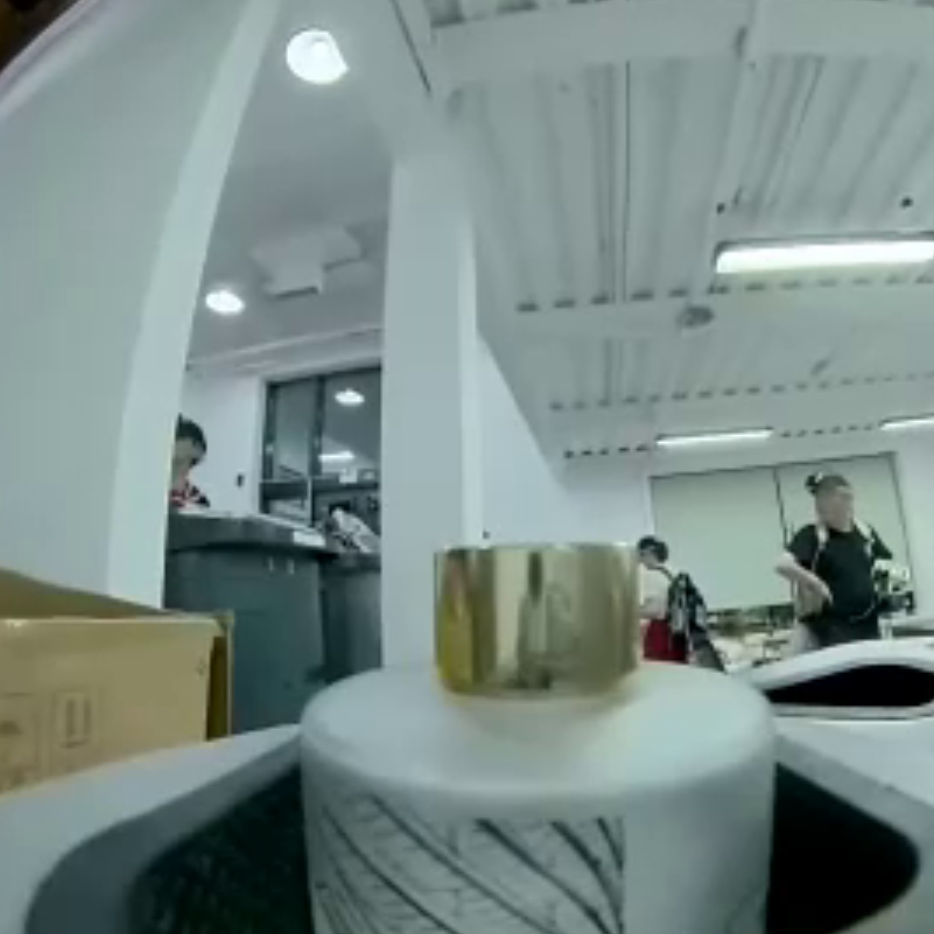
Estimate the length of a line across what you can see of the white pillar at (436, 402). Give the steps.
Actual size ≈ 26.5 cm
Endpoints: (386, 402), (477, 402)
Size in pixels = 477 - 386 = 91 px
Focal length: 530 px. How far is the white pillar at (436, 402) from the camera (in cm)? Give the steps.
Depth = focal length × actual size / size in pixels = 530 × 26.5 / 91 = 154.3 cm
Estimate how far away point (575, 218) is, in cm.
240.8
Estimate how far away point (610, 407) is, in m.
4.74
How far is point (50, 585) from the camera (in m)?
0.50
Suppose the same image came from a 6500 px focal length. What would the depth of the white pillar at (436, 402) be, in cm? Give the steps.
Depth = focal length × actual size / size in pixels = 6500 × 26.5 / 91 = 1892.9 cm
